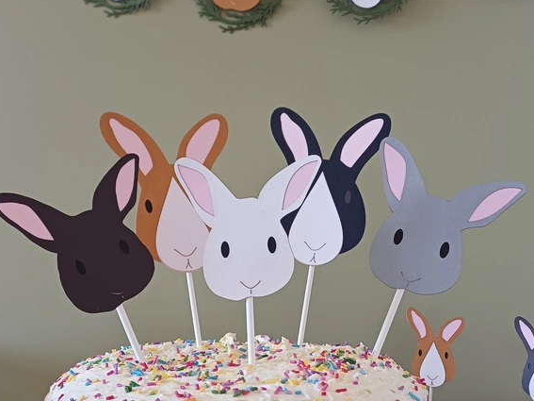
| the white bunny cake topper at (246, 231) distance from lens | 0.676 metres. |
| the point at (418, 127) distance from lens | 0.896 metres. |
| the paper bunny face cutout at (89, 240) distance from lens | 0.660 metres. |
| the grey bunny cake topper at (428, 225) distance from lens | 0.697 metres. |
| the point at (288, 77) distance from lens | 0.901 metres. |
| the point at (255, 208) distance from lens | 0.680 metres. |
